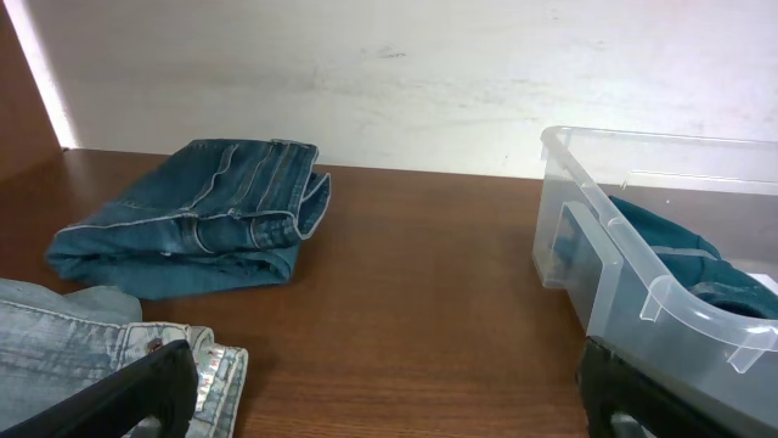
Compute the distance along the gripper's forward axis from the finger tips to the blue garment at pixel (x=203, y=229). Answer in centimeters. Something like 23.7 centimeters.
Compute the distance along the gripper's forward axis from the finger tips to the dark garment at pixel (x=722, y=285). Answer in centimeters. Something like 17.5 centimeters.
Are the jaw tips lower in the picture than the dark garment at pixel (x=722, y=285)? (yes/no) Yes.
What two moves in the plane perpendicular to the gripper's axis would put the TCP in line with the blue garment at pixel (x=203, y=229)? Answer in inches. The gripper should go 6.5 inches left and 3.5 inches down.
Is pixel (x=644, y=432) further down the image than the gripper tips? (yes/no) Yes.
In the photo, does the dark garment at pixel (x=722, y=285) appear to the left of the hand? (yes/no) No.
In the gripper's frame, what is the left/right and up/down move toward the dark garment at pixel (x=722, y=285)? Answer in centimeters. Aligning the claw with the dark garment at pixel (x=722, y=285) in the gripper's own frame takes 25.4 centimeters right and 10.4 centimeters down.
